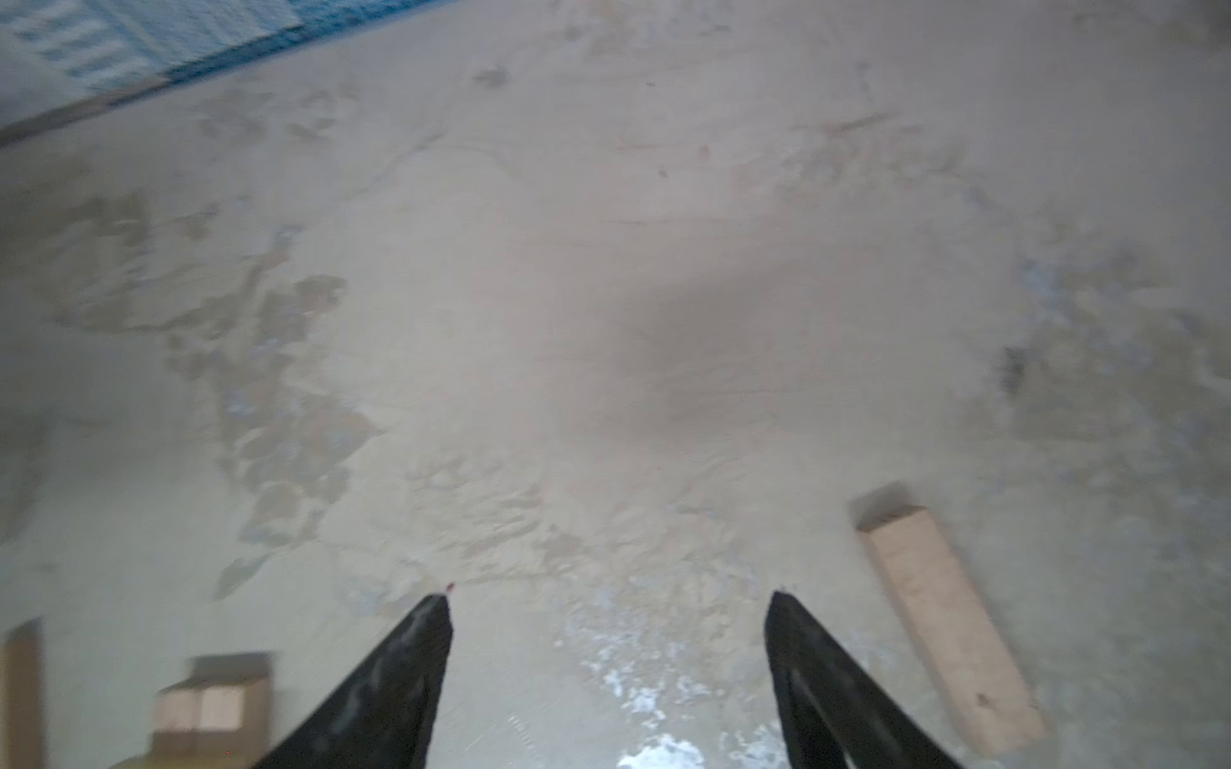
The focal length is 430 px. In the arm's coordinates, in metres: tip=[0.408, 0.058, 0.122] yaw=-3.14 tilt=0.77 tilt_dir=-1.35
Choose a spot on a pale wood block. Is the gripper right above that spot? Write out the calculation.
Pale wood block: at (976, 674)
Where the gripper would land: (651, 568)
Gap right in the image ≈ 0.115 m
Gap up in the image ≈ -0.029 m
Image right, in the arm's axes = (cos(yaw), sin(yaw)) = (cos(-3.14), sin(-3.14)) = (-1.000, -0.002)
Image up, in the arm's axes = (-sin(yaw), cos(yaw)) = (0.002, -1.000)
Move = gap right * image right + gap up * image up = 0.115 * (-1.000, -0.002) + (-0.029) * (0.002, -1.000) = (-0.115, 0.029) m
Goal = tip + move = (0.408, 0.058) + (-0.115, 0.029) = (0.293, 0.087) m
Distance to move = sqrt((-0.115)^2 + 0.029^2) = 0.119 m
Lined up (within 0.02 m)? 0.119 >= 0.02, so no
